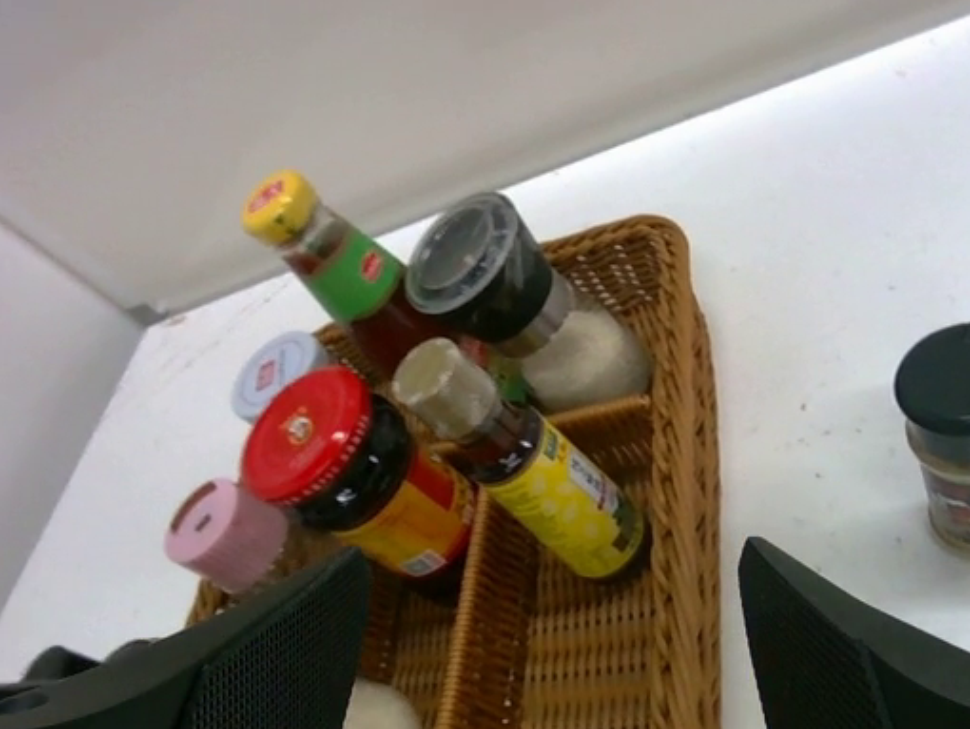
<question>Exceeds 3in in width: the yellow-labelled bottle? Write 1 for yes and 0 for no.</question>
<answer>0</answer>
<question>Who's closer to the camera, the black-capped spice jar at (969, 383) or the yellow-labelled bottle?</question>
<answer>black-capped spice jar</answer>
